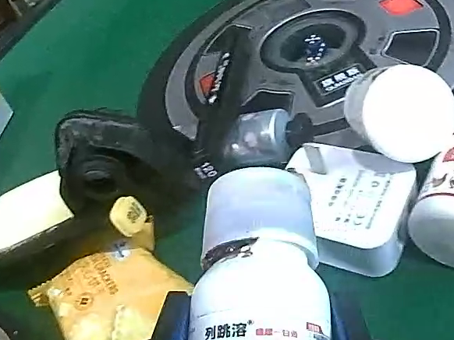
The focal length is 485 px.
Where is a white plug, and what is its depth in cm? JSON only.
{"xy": [359, 213], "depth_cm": 17.3}
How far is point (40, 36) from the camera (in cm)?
48.5
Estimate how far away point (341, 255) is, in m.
0.176
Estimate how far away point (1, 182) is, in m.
0.317
